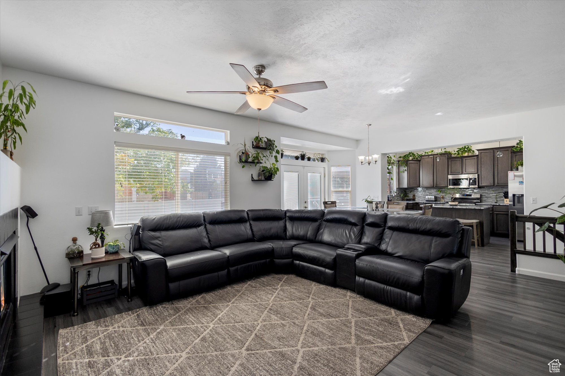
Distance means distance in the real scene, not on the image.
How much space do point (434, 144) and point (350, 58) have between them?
4410 mm

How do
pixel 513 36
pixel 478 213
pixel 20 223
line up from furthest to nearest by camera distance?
pixel 478 213, pixel 20 223, pixel 513 36

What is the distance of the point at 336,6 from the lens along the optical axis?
2.05 metres

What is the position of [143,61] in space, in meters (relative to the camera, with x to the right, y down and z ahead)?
(-1.54, -1.40, 2.91)

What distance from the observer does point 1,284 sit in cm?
183

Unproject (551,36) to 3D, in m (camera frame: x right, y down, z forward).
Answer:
(2.56, -1.44, 2.50)

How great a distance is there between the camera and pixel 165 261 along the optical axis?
318 cm

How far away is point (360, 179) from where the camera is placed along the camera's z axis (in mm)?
7816

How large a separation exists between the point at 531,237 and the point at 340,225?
11.2 ft

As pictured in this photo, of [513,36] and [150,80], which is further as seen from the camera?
[150,80]

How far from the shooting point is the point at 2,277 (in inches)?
79.9

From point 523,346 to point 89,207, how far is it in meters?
4.91

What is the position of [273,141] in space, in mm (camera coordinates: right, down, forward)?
(-195, -982, 5582)

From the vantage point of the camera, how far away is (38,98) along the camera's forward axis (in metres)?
3.20

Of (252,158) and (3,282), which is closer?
(3,282)

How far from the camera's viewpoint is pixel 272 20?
7.32ft

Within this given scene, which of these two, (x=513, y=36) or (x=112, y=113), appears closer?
(x=513, y=36)

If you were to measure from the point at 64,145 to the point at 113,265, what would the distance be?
171 cm

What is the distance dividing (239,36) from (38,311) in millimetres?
3223

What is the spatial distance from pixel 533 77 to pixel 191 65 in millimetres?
4331

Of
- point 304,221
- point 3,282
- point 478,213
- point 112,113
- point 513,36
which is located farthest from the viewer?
point 478,213

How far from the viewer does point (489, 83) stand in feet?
11.9

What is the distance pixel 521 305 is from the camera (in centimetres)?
300
